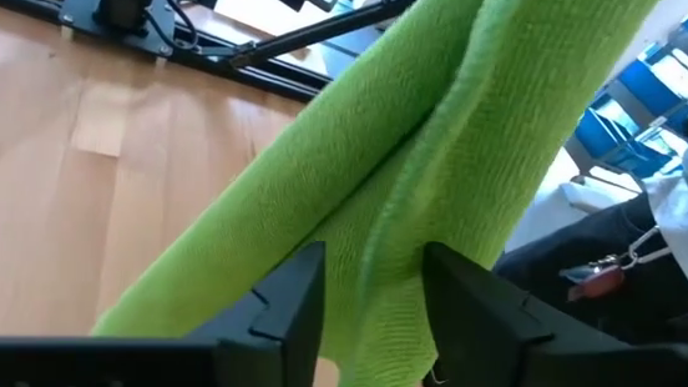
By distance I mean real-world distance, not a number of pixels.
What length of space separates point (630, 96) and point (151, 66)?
370.1cm

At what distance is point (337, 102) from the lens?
0.362 feet

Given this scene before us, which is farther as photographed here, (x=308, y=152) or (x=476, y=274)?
(x=308, y=152)

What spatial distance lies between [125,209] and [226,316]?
0.38m

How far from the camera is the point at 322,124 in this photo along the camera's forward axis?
11.1 centimetres

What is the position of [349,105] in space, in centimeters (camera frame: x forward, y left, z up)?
(10.8, -0.1, 2.4)

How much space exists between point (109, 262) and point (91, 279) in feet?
0.07

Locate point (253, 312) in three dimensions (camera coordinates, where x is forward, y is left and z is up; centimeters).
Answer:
(6.5, 1.5, -1.9)

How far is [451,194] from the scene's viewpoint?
104 mm

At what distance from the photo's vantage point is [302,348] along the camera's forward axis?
7.2 cm

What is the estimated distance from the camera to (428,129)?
102mm

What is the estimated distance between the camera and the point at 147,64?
52.4cm

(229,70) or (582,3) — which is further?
(229,70)

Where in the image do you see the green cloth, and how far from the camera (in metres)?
(436, 160), 0.101 metres

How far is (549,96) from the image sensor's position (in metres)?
0.09

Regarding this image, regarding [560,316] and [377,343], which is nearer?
[560,316]

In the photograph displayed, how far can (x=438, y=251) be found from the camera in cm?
9.5

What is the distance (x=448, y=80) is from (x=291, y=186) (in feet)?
0.17
